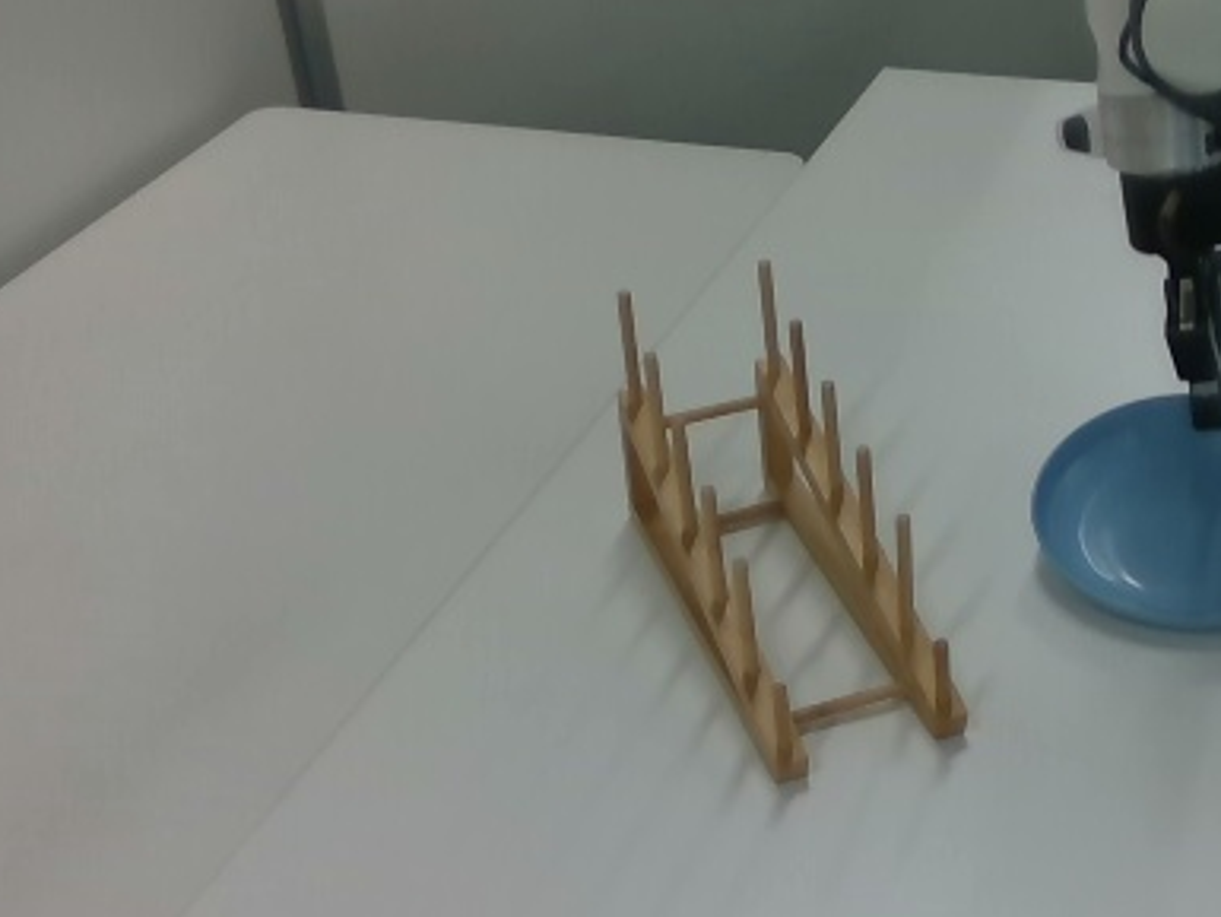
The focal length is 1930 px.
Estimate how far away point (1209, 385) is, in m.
1.256
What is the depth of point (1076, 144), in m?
1.243
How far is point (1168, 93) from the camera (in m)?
1.060
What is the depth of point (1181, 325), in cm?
119.7
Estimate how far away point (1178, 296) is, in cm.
120.7
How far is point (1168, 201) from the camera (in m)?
1.187
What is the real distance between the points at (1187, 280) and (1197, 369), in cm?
6.0
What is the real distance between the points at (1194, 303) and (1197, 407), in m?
0.094
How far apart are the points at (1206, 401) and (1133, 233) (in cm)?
12.4
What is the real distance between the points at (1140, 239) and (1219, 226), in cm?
5.0
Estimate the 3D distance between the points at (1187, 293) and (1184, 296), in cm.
0.3
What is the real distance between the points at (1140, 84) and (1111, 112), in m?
0.030
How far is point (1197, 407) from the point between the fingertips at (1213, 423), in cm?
1.9
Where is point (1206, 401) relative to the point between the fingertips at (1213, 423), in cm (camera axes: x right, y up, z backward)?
-0.9, 1.2, 2.2
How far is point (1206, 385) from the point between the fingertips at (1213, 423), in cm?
3.7
